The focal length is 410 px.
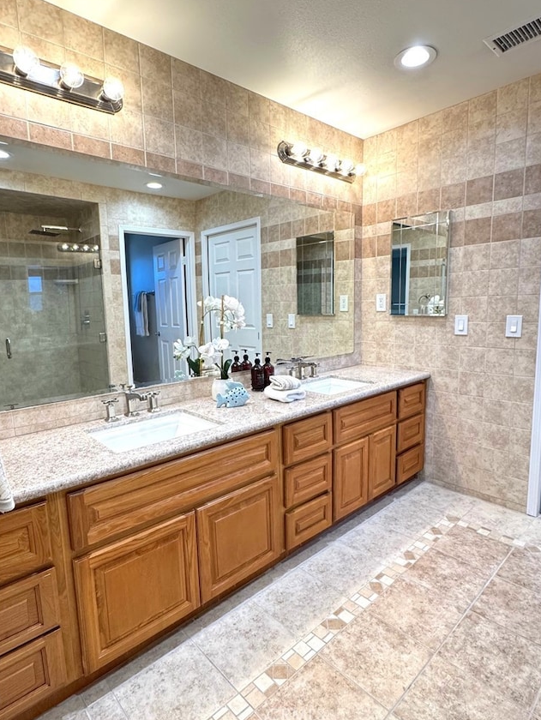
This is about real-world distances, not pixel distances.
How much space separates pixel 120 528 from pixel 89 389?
702mm

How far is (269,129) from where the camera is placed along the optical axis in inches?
94.3

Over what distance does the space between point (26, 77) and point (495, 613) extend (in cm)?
287

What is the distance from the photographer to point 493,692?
4.61 ft

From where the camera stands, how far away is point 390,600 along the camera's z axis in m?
1.84

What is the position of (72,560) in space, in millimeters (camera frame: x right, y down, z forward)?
(-641, 648, 1316)

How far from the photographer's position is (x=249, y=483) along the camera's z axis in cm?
181

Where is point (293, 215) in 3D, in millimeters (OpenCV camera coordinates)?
(151, -941, 2643)

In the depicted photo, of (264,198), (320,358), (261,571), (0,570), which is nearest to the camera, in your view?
(0,570)

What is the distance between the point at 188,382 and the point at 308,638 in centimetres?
129

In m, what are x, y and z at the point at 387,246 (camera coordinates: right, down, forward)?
(0.86, -0.83, 2.98)

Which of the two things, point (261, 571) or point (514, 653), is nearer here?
point (514, 653)

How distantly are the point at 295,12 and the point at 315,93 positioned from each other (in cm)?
66

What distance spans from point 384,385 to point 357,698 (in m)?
1.54

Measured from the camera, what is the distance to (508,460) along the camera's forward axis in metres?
2.56

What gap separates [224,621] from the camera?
1747 mm

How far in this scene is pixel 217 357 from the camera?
7.47 feet

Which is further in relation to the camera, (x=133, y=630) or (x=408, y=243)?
(x=408, y=243)

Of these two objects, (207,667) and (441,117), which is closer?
(207,667)

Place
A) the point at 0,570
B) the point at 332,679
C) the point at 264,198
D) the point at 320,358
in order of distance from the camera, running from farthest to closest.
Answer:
the point at 320,358
the point at 264,198
the point at 332,679
the point at 0,570

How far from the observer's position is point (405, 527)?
95.5 inches

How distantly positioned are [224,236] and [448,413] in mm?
1909

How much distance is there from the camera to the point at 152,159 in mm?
1920
